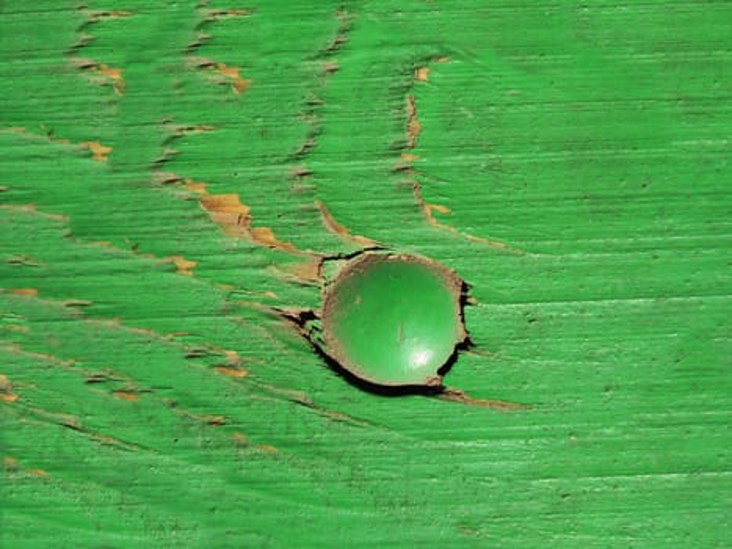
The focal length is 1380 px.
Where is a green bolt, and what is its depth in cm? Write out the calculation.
Position in the image: (394, 319)
Opposite edges: (322, 314), (463, 325)
Apparent size = √((463 - 322)² + (325 - 314)²) = 141 px
True size ≈ 2.0 cm
Distance from the camera = focal length · true size / apparent size = 1380 · 2.0 / 141 = 19.6 cm
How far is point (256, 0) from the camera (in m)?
0.196
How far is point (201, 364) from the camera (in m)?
0.196
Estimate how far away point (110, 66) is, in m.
0.196
